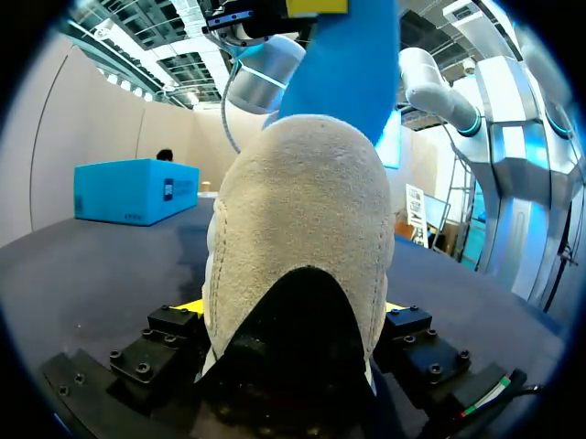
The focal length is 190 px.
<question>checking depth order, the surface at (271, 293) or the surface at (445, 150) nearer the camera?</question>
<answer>the surface at (271, 293)</answer>
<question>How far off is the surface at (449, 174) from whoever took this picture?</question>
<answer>~84.3 inches</answer>
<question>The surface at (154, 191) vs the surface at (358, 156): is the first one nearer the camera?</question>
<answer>no</answer>
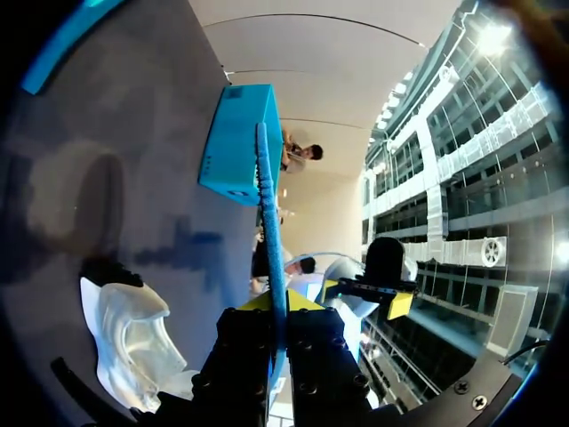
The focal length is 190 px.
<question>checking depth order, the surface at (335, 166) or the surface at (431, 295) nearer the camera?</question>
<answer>the surface at (335, 166)</answer>
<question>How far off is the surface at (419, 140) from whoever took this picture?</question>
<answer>~166.4 inches</answer>
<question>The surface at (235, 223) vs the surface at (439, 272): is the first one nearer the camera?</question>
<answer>yes</answer>
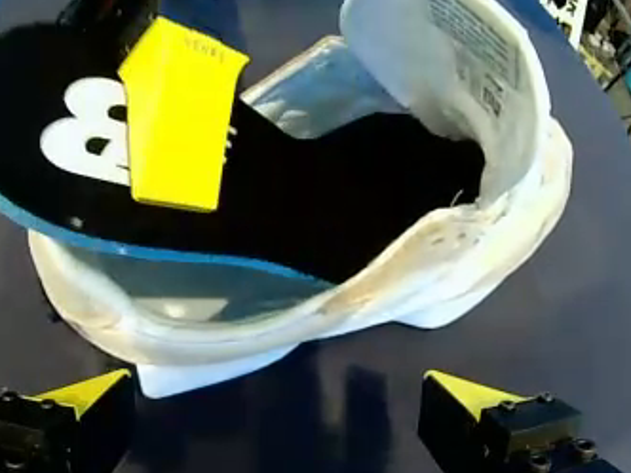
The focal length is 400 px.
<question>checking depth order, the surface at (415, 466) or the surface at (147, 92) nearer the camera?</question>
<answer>the surface at (147, 92)</answer>
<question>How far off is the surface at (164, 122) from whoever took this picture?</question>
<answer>~3.1 inches</answer>
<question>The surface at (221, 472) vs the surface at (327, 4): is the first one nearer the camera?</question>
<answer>yes</answer>
